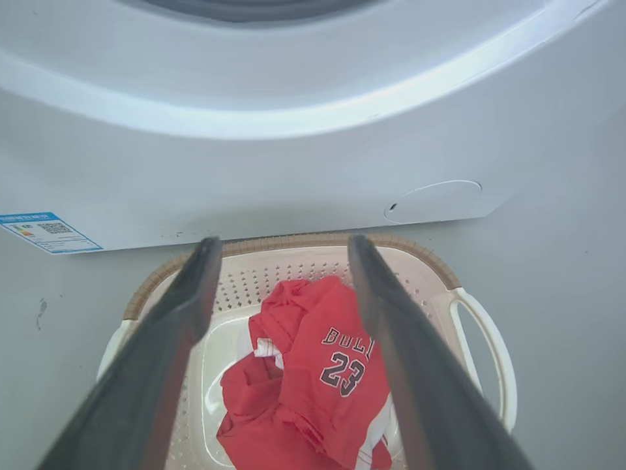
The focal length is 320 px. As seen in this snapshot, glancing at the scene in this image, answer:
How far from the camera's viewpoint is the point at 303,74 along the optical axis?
8.89 inches

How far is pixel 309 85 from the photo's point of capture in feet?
0.769

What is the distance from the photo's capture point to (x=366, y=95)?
24.8 cm

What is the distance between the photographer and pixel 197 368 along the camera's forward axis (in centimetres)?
38.1

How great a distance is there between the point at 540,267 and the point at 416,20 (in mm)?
433

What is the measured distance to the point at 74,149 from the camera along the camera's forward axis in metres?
0.234

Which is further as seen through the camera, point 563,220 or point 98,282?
point 563,220

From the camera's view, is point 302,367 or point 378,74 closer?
point 378,74

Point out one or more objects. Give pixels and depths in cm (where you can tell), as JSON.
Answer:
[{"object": "jersey", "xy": [328, 373], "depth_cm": 30.0}, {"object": "basket", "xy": [483, 326]}]

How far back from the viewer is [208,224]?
1.239 feet

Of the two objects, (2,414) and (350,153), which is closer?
(350,153)

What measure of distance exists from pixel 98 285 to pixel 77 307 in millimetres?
38

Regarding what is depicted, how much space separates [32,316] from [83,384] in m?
0.124

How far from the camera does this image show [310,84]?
234mm

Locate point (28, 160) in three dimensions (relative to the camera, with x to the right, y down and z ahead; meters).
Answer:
(-0.229, -0.059, 0.237)

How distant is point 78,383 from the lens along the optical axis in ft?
1.238

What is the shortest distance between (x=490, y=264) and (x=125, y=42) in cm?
50.5

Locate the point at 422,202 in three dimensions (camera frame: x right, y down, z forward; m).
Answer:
(0.131, -0.039, 0.395)
